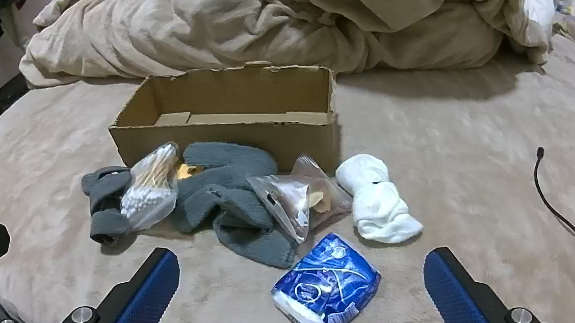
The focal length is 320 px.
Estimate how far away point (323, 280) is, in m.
0.226
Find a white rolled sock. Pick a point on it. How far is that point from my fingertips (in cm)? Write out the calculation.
Where the fingertips would meet: at (304, 246), depth ≈ 12.9 cm
White rolled sock: at (380, 204), depth ≈ 26.5 cm
Forward = object depth - fingertip depth = 26.5 - 12.9 = 13.6 cm
Right of the fingertips ≈ 6.7 cm
Down from the fingertips ≈ 0.2 cm
Straight-line distance = √(forward² + right² + down²) = √(13.6² + 6.7² + 0.2²) = 15.2 cm
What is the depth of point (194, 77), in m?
0.395
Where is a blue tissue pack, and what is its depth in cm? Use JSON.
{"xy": [327, 288], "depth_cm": 22.2}
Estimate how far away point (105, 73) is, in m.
0.567
